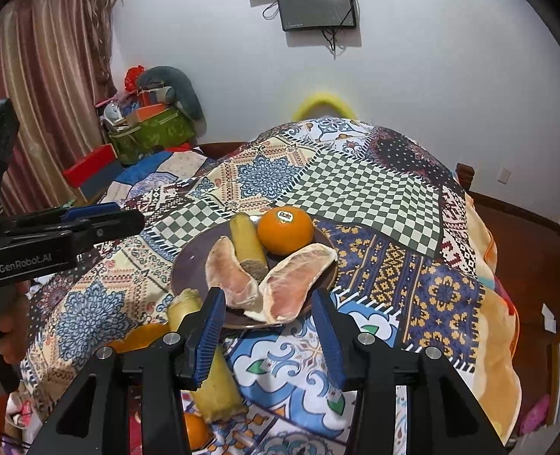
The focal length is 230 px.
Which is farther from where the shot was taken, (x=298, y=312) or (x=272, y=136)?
(x=272, y=136)

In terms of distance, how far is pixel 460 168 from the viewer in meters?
0.586

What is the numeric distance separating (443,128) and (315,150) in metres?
1.094

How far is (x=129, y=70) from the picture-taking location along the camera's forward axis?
132.7 cm

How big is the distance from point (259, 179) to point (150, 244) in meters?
0.235

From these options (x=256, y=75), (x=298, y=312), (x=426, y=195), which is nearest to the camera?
(x=298, y=312)

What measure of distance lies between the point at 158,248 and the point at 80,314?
0.155m

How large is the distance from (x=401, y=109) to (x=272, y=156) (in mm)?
1037

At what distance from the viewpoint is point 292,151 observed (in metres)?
0.483

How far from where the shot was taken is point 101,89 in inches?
49.20

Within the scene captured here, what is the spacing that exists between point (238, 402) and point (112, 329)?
18.0 centimetres

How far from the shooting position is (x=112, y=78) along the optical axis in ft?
4.328

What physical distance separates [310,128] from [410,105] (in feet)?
3.078

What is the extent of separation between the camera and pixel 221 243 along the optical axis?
25.8 cm

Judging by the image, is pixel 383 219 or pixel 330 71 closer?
pixel 383 219

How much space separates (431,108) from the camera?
0.967 m

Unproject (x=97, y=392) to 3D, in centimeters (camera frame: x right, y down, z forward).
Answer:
(-5.2, 4.7, 3.9)

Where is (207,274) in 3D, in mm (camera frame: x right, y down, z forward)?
(-77, 51, 240)

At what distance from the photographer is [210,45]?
1125 millimetres

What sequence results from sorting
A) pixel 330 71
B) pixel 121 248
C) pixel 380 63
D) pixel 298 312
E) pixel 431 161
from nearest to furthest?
pixel 298 312 → pixel 121 248 → pixel 431 161 → pixel 380 63 → pixel 330 71

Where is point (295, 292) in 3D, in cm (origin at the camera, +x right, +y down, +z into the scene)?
(1.4, 5.7, 20.3)

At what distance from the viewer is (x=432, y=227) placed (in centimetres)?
29.0

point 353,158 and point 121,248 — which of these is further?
point 353,158
